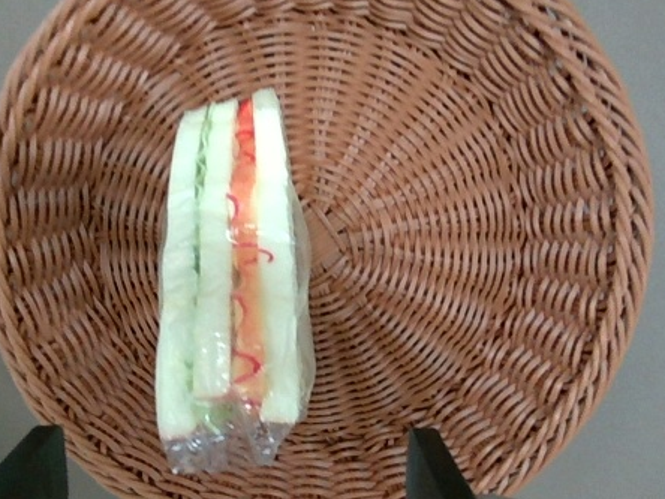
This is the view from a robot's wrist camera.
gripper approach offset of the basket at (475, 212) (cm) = 12.6
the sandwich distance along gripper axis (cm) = 5.1
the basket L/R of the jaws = right
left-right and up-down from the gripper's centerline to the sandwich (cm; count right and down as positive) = (-0.6, -3.3)
